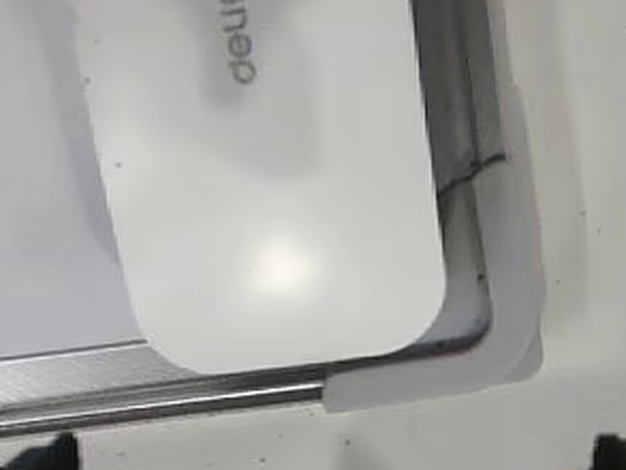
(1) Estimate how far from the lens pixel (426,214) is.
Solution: Its depth is about 19.3 centimeters.
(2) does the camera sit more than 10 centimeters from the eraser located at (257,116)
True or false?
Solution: true
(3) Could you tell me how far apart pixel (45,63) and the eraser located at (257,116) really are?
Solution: Looks like 6.0 centimeters.
